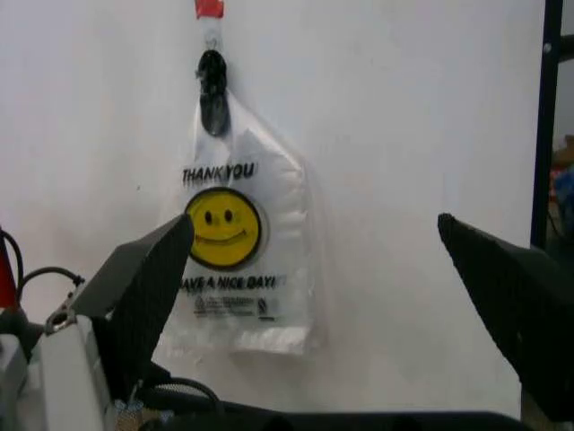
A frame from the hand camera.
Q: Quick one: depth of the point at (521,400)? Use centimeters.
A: roughly 48.9 cm
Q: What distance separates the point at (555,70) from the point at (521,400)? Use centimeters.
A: roughly 39.7 cm
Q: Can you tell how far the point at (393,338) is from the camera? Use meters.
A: roughly 0.534 m
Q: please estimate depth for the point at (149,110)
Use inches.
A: roughly 24.2 in
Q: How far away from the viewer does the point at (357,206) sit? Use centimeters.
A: roughly 51.1 cm
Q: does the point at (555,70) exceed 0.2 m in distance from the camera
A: yep
